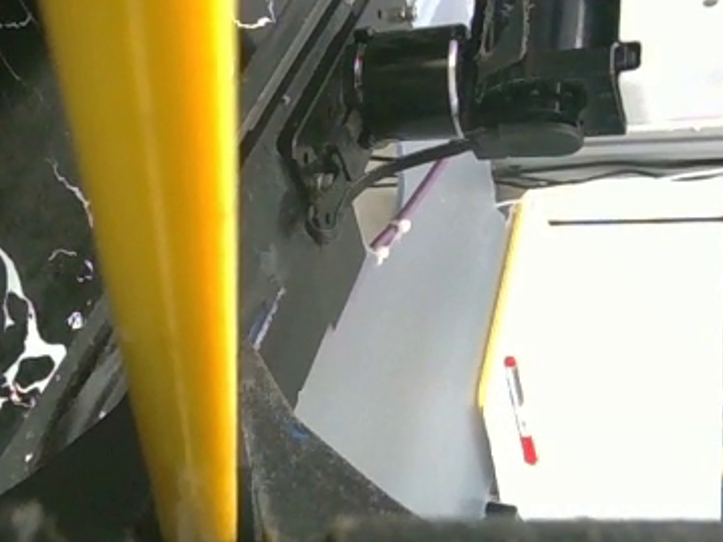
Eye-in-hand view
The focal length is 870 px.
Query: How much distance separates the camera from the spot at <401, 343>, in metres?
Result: 0.602 m
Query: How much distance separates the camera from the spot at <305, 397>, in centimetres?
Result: 45.6 cm
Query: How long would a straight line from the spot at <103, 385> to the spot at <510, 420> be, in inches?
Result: 24.5 in
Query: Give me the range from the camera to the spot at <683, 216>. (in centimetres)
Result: 350.9 cm
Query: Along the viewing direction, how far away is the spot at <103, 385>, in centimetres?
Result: 29.9 cm
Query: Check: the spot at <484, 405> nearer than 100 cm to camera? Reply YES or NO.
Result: YES
